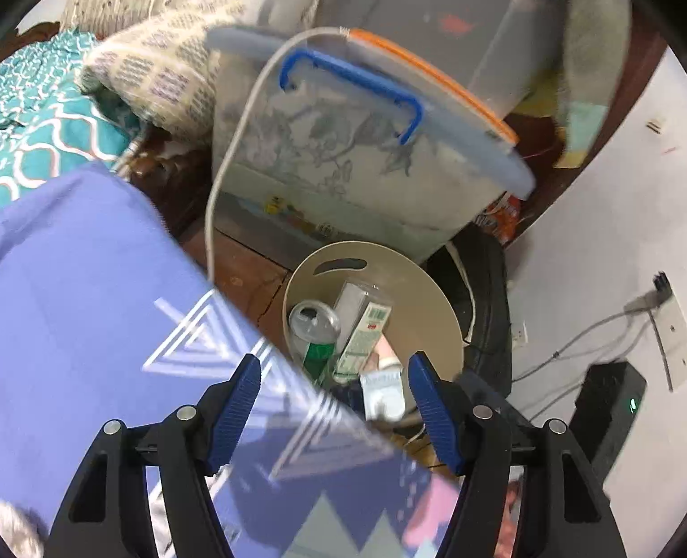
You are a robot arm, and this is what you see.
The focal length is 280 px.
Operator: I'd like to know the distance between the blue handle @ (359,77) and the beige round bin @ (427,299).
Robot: about 27.7 cm
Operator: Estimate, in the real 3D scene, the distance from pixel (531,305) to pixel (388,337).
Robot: about 72.0 cm
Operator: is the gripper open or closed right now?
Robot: it's open.
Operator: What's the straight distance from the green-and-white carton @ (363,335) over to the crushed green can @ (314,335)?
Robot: about 8.8 cm
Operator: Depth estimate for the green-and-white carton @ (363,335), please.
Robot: about 33.2 cm
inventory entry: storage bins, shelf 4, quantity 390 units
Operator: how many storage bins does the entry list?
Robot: 390 units
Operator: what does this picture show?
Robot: it shows a gripper over a blue patterned cloth, with a beige bin of odds and ends and a clear storage box beyond it.
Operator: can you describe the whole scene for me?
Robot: a black and blue gripper reaches in over a blue surface with white triangle patterns. past it there's a round beige bin holding a can, a carton and other bits, next to a see-through storage box with a blue handle. patterned fabric and a cushion are at the upper left, and a white wall with wires is on the right.
